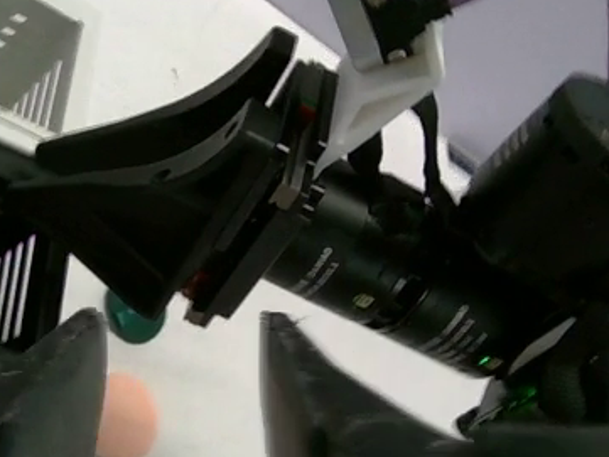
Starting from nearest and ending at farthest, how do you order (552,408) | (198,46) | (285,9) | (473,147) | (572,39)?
(552,408), (198,46), (285,9), (572,39), (473,147)

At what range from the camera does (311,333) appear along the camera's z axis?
615 mm

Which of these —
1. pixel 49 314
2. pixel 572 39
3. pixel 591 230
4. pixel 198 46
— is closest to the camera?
pixel 591 230

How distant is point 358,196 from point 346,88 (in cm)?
4.6

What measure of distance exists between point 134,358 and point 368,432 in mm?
402

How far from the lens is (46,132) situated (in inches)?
11.87

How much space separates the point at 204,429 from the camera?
48.5 centimetres

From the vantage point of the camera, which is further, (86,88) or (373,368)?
(373,368)

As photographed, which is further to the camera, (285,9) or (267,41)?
(285,9)

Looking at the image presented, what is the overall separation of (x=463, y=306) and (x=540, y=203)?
0.170 ft

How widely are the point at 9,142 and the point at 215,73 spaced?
360 millimetres

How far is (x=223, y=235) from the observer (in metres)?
0.222

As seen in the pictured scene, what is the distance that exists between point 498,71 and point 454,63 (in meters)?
0.058

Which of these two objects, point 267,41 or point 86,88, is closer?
point 267,41

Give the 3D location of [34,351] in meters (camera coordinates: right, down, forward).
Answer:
(-0.047, 0.021, 0.109)

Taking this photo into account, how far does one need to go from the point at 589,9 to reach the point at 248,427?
0.587m

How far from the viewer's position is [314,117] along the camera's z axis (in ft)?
0.738

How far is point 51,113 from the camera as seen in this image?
0.326 m

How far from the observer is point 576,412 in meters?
0.240

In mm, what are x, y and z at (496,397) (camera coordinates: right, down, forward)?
(72, 64, 261)

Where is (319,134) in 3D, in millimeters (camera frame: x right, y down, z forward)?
(4, -30, 218)

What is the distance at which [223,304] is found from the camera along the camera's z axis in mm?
250

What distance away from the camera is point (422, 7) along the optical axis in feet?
0.629
